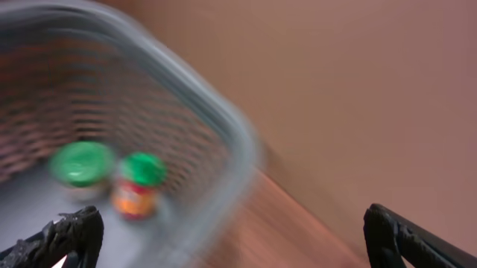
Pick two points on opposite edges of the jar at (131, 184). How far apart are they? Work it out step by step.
True size ≈ 5.6 cm
Endpoints: (116, 180), (158, 192)
Size in the image = √((158 − 116)² + (192 − 180)²) = 44 px
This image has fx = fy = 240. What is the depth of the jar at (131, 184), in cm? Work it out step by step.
Distance = focal length × true size ÷ size in the image = 240 × 5.6 ÷ 44 = 30.5 cm
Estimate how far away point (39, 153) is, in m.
0.373
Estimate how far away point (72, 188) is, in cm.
33.7
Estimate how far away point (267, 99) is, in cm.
48.7
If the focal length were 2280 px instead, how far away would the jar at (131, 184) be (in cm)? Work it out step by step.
Distance = focal length × true size ÷ size in the image = 2280 × 5.6 ÷ 44 = 290.2 cm
